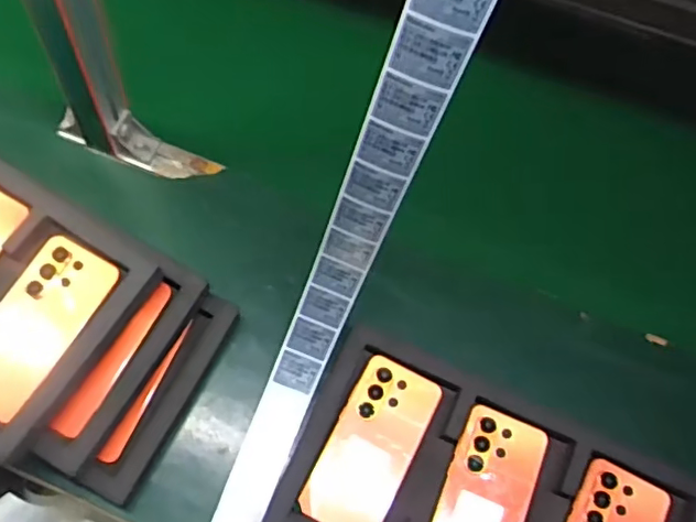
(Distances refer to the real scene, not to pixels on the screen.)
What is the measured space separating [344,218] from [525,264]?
1.11 metres

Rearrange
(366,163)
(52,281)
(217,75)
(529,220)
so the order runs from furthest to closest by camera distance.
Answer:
(529,220), (217,75), (52,281), (366,163)

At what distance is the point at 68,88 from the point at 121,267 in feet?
0.63

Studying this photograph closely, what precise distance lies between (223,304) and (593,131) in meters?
0.93

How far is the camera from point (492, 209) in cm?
151.2

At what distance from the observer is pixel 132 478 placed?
534 mm

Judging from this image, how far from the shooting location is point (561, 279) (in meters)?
1.44

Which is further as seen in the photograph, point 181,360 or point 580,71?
point 580,71

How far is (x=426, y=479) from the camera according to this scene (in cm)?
58.0

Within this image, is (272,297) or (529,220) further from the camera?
(529,220)

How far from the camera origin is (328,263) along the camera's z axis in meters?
0.53

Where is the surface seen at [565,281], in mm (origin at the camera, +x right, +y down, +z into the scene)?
(469, 52, 1434)

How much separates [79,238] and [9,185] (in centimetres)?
9.3

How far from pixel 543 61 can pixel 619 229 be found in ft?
1.18

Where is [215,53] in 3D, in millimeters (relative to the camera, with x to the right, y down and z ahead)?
(-206, -311, 943)

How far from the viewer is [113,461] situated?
540mm

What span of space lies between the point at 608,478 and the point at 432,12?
47.0 cm

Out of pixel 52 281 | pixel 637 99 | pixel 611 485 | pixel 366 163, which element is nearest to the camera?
pixel 366 163

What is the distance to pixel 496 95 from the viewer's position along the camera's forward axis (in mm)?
1392

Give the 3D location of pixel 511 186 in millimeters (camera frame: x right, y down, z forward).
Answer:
(351, -158, 1446)

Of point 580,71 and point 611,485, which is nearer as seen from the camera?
point 611,485

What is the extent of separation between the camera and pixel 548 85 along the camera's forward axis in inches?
51.01

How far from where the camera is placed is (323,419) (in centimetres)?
58.5
